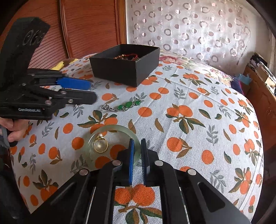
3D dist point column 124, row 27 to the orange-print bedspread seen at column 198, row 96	235.1 centimetres
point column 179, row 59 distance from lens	100.9 centimetres
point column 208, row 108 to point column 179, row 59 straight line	110.4 centimetres
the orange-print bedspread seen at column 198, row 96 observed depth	18.8 centimetres
